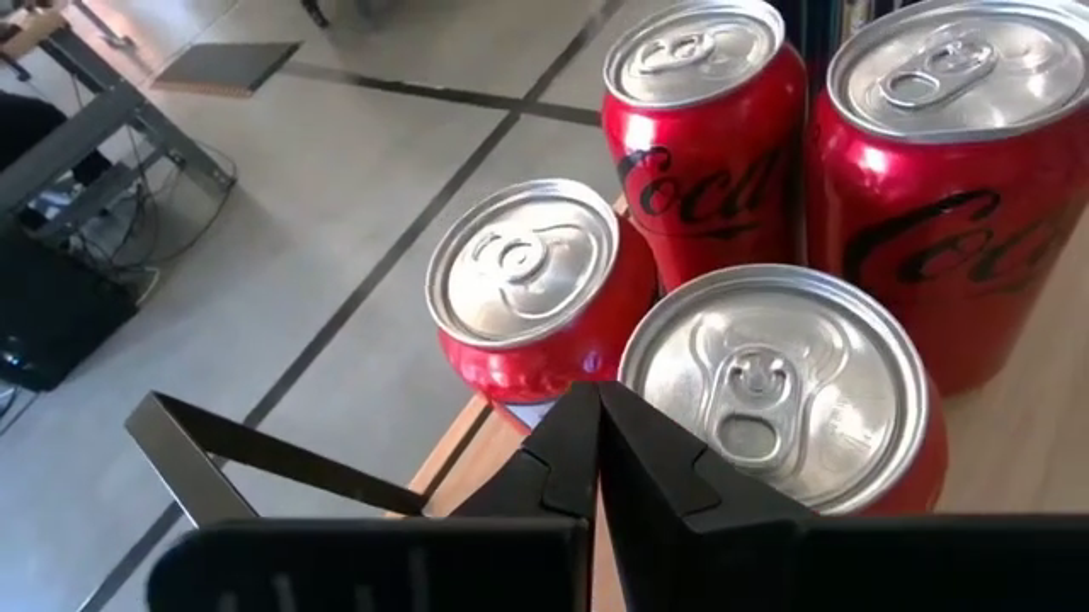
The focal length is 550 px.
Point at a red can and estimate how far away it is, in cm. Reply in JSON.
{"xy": [541, 281], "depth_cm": 13.1}
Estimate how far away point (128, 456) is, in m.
1.747
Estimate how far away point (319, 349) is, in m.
1.676
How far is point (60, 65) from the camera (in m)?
2.386
